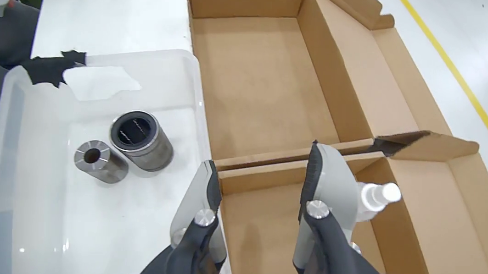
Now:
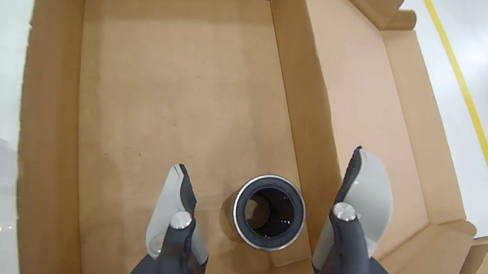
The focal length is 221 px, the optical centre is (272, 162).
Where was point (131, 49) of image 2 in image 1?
[223, 48]
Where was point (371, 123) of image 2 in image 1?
[370, 76]
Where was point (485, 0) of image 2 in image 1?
[474, 10]
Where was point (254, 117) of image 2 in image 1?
[296, 80]
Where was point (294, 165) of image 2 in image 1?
[324, 106]
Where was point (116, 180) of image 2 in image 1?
[224, 112]
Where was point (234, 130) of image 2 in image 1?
[286, 87]
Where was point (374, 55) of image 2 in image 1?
[367, 43]
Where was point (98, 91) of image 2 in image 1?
[209, 69]
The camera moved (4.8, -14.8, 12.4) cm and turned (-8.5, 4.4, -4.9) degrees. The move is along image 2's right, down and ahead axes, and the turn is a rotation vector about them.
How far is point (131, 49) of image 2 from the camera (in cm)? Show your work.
Match in image 1: (223, 48)
Lens distortion: small
Corrected for the turn = (223, 48) rotated by (8.5, -4.4, 4.9) degrees = (212, -5)
Disparity in x = 212 - 131 = 81 px
Pixels from centre = 212 - 272 = -60 px
Depth = (focal length * move right - pixels from centre * move ahead) / disparity = (221 * 4.8 - (-60) * 12.4) / 81 = (1060.8 - (-744)) / 81 = 1804.8 / 81 = 22.3 cm
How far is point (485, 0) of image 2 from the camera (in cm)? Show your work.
Match in image 1: (474, 10)
Lens distortion: too large to triangulate
Estimated depth ≈ 179.9 cm
